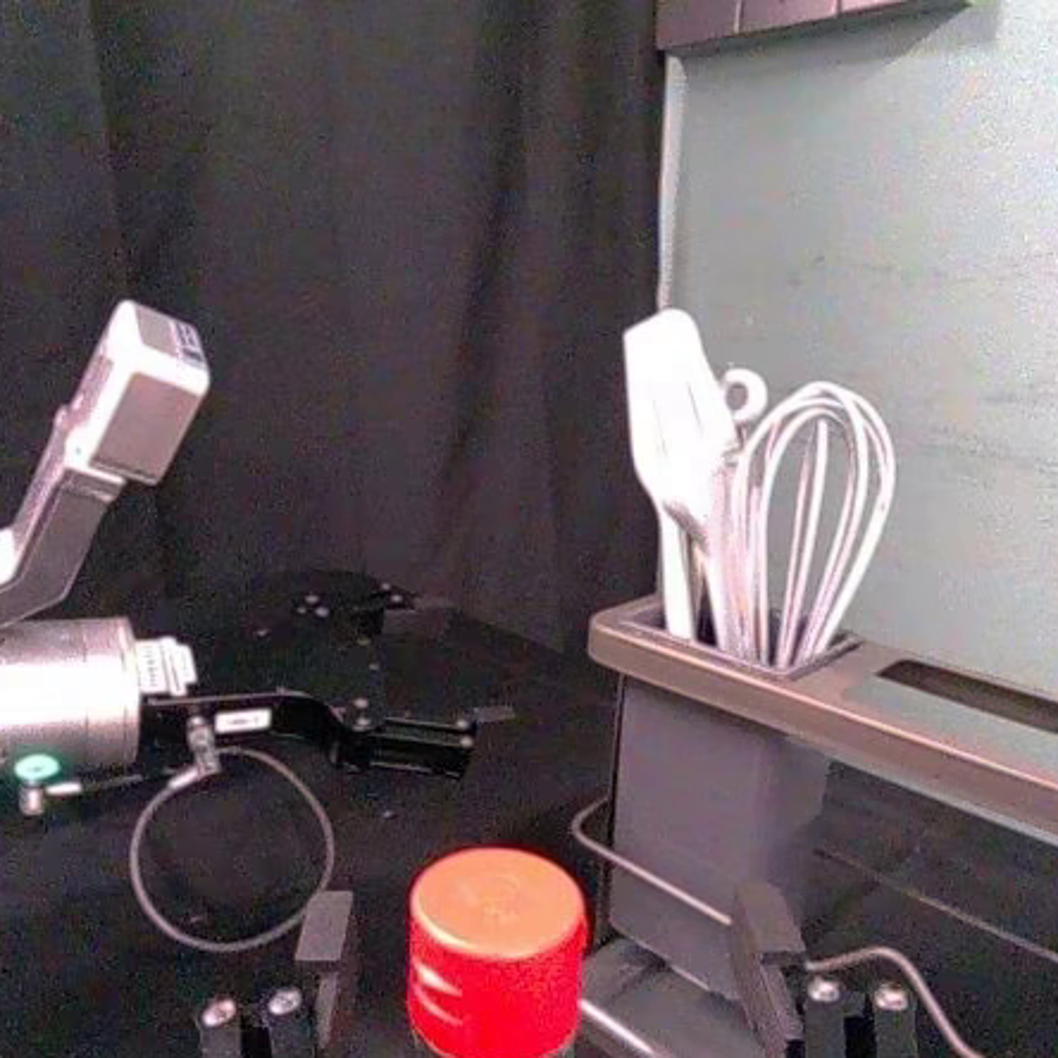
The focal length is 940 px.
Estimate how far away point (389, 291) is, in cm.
82.9
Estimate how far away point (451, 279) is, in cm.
84.9
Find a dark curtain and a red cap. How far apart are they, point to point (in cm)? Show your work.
Dark curtain: at (365, 287), depth ≈ 81.8 cm
Red cap: at (499, 956), depth ≈ 14.4 cm
Difference across the image ≈ 32.6 cm
Depth difference = 81.8 − 14.4 = 67.4 cm
Straight-line distance = √(difference across the image² + depth difference²) = √(32.6² + 67.4²) = 74.9 cm
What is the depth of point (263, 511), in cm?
84.1
